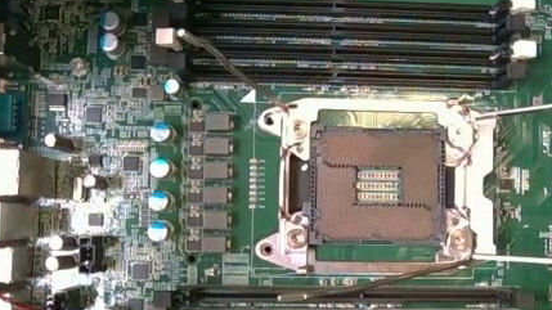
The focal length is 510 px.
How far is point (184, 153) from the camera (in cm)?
22.0
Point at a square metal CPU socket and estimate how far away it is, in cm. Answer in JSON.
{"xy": [378, 179], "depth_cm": 22.3}
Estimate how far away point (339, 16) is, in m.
0.22
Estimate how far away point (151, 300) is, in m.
0.22
